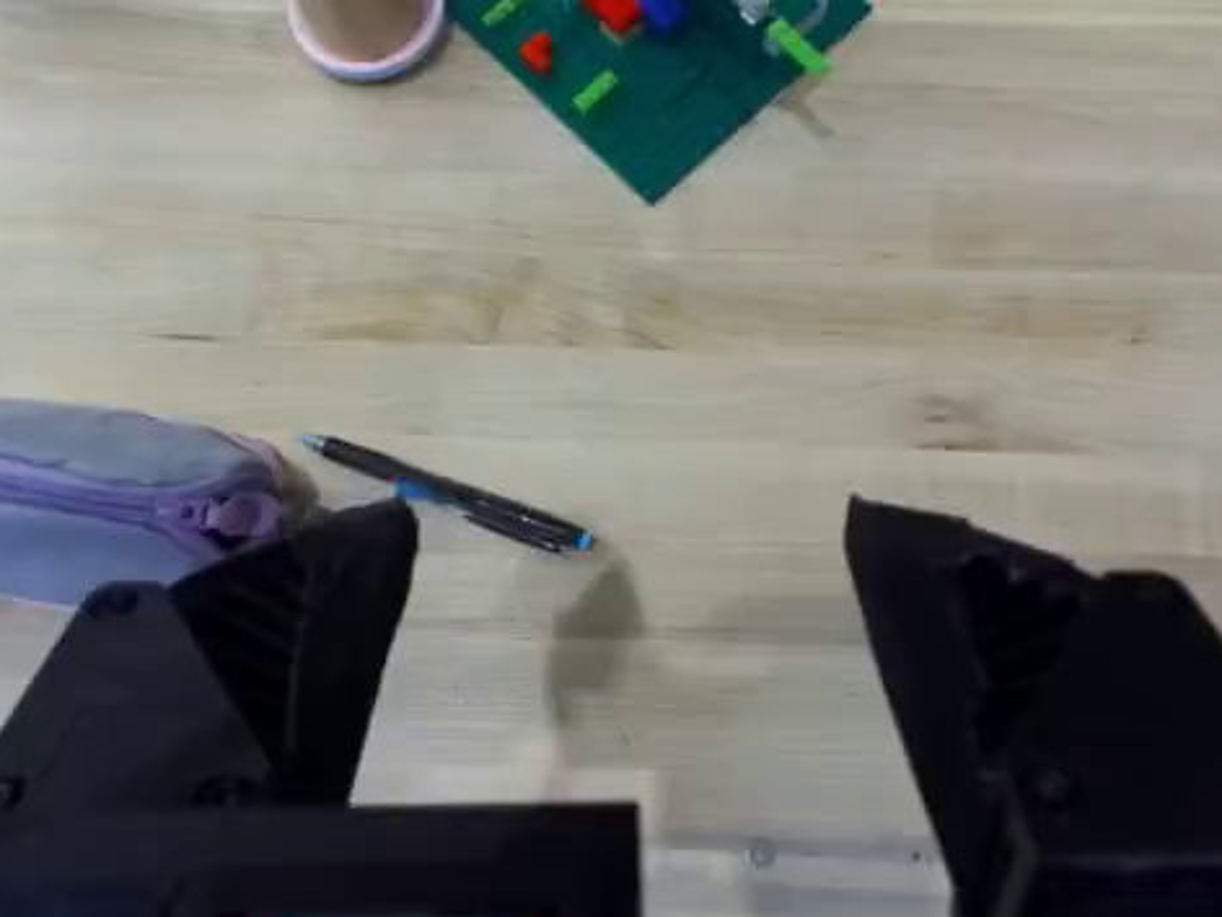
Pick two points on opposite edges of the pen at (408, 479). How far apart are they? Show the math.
Physical size ≈ 14.4 cm
Opposite edges: (301, 438), (586, 548)
Size in pixels = √((586 - 301)² + (548 - 438)²) = 305 px
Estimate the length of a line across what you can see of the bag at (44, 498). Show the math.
Physical size ≈ 8.5 cm
Opposite edges: (33, 598), (55, 405)
Size in pixels = √((55 - 33)² + (598 - 405)²) = 194 px
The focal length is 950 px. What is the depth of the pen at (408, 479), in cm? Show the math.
Depth = focal length × physical size / size in pixels = 950 × 14.4 / 305 = 44.9 cm
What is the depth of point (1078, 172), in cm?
47.1
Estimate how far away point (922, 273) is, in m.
0.461
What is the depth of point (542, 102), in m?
0.484
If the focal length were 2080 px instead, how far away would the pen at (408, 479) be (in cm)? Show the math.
Depth = focal length × physical size / size in pixels = 2080 × 14.4 / 305 = 98.2 cm
